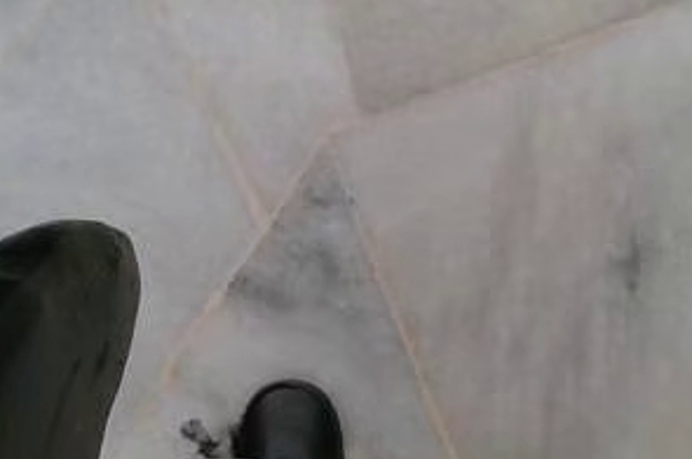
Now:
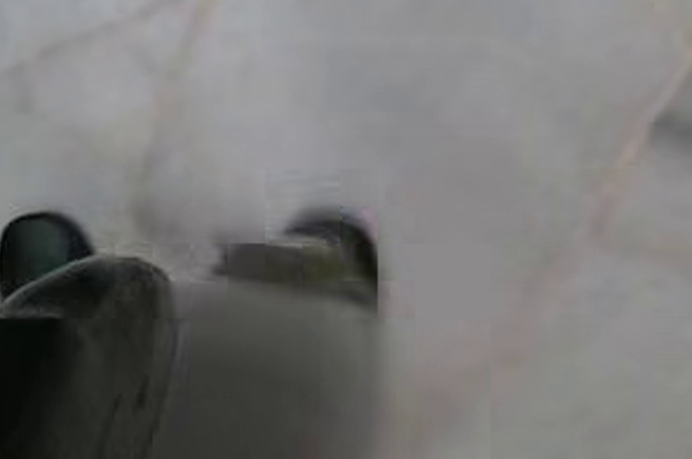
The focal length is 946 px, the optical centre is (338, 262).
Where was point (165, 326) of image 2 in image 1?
on the gripper
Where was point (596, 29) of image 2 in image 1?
[182, 191]
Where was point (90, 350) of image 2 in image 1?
on the gripper
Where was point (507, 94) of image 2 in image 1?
hidden
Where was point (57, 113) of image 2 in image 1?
out of view
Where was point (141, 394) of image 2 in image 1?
on the gripper
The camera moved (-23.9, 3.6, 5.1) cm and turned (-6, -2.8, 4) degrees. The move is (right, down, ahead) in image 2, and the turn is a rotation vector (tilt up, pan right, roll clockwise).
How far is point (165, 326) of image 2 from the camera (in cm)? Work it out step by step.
Same point in image 1: it moves with the camera, so can't triangulate
Estimated depth ~ 10.2 cm
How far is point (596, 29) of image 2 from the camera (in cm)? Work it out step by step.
Same point in image 1: (182, 191)
Lens distortion: small
Corrected for the turn = (182, 191) rotated by (6, 2.8, -4) degrees = (219, 101)
Parallax in x = 219 - 596 = -377 px
Pixels from centre = 219 - 338 = -119 px
Depth = (focal length * move right - pixels from centre * move ahead) / parallax = (946 * (-23.9) - (-119) * 5.1) / (-377) = (-22609.4 - (-606.9)) / (-377) = -22002.5 / (-377) = 58.4 cm
